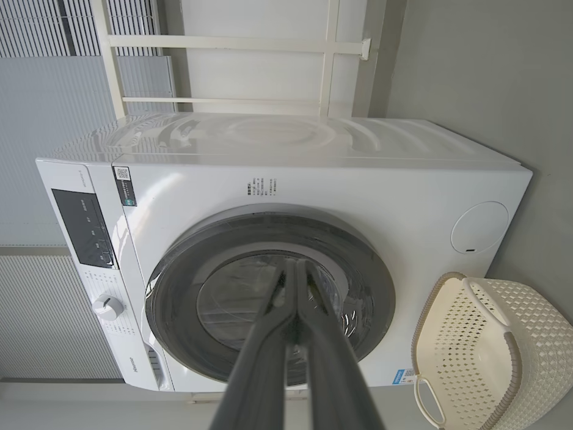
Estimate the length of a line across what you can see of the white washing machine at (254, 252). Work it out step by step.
Physical size ≈ 73.8 cm
Endpoints: (71, 252), (495, 252)
Size in the image = 495 - 71 = 424 px
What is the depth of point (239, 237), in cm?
45.1
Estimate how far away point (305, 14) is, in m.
1.011
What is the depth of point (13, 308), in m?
1.464
